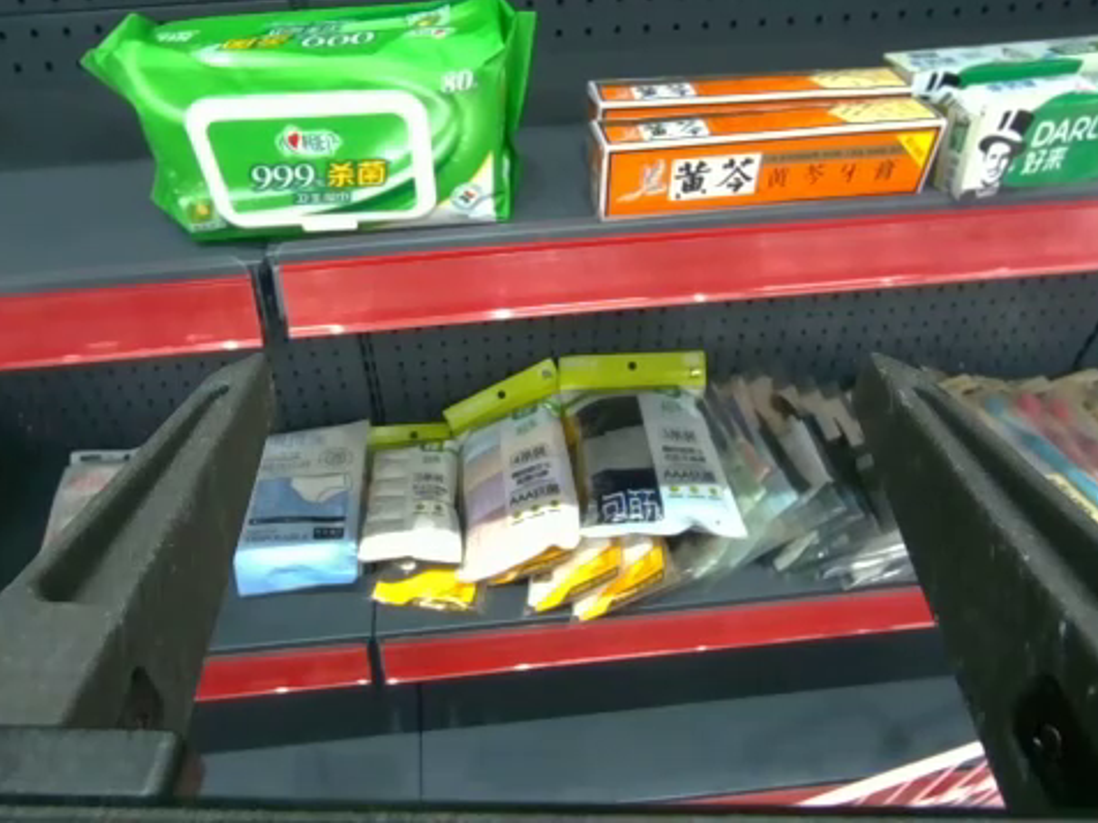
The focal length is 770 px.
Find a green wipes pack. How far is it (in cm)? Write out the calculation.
Location: (317, 116)
Edges: (143, 129), (521, 106)
Apparent size = √((521 − 143)² + (129 − 106)²) = 379 px
Actual size ≈ 18.4 cm
Depth = focal length × actual size / apparent size = 770 × 18.4 / 379 = 37.4 cm
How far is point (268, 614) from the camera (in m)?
0.733
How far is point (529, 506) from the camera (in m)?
0.720
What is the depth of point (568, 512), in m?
0.700
